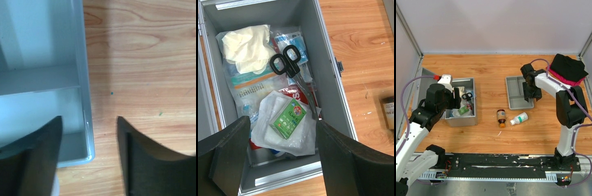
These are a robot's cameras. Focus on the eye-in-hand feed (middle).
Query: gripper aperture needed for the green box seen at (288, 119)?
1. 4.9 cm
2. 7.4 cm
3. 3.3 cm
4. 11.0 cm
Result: 3.
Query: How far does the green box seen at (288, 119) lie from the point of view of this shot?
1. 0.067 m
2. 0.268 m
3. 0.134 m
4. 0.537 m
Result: 2.
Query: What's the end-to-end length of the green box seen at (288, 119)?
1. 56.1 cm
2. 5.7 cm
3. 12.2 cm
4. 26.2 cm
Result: 2.
